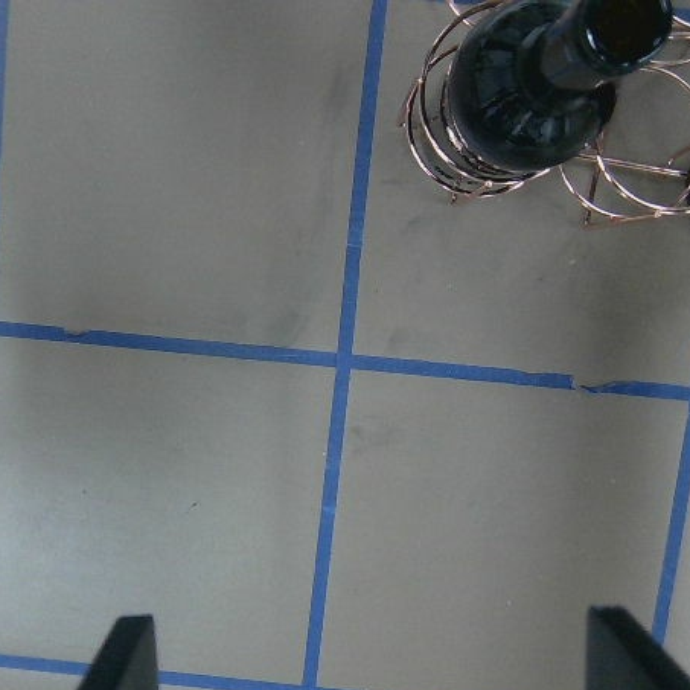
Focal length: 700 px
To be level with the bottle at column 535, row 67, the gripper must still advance 11.3 centimetres.
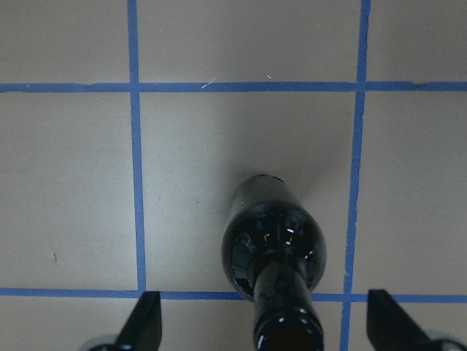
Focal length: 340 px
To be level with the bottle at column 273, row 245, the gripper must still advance 4.7 centimetres.
